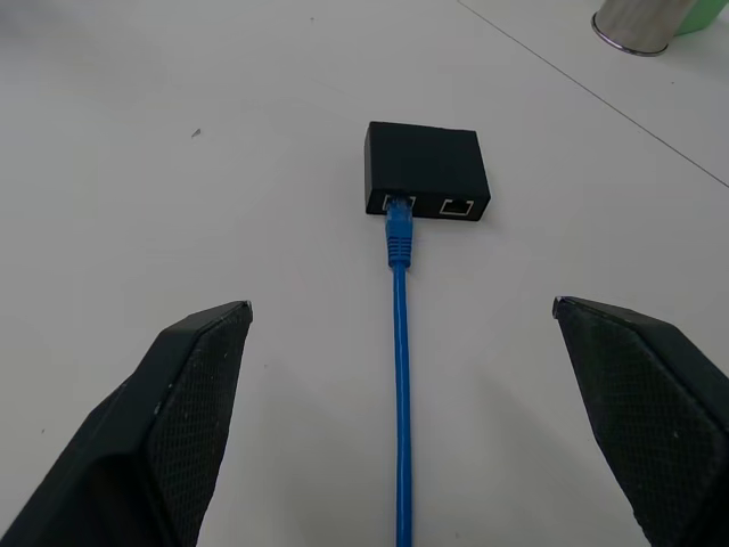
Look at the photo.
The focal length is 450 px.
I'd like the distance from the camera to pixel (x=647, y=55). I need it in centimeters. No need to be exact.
34 centimeters
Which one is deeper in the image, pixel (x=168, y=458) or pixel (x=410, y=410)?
Pixel (x=410, y=410)
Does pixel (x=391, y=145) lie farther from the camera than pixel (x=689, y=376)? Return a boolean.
True
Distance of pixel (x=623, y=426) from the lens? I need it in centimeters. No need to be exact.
8 centimeters
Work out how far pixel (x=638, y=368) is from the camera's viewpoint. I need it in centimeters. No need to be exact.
7 centimeters
